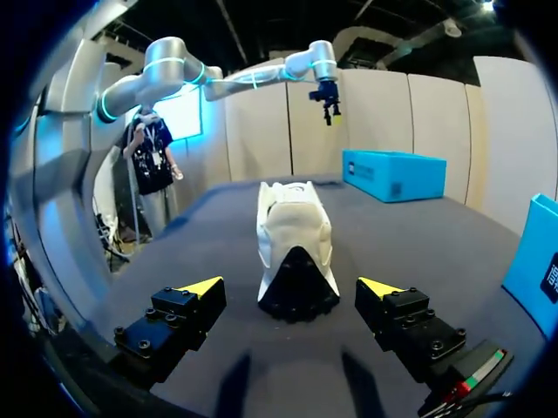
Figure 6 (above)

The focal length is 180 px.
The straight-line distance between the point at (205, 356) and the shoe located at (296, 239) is 15.0 centimetres.
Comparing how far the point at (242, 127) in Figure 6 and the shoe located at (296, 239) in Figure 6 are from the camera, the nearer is the shoe located at (296, 239) in Figure 6.
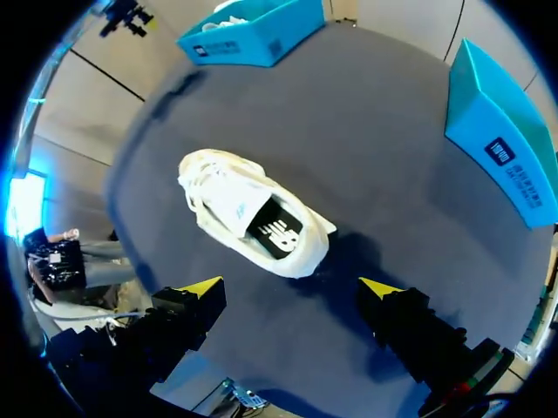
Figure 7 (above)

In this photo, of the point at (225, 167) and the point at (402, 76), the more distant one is the point at (402, 76).
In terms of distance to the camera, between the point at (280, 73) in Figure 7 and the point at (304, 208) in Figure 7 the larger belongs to the point at (280, 73) in Figure 7.
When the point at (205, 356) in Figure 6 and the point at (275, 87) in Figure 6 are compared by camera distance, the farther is the point at (275, 87) in Figure 6.
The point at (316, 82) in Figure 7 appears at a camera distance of 30.2 centimetres.
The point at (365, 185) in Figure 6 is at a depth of 60.5 centimetres.
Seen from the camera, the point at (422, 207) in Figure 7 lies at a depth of 23.1 centimetres.
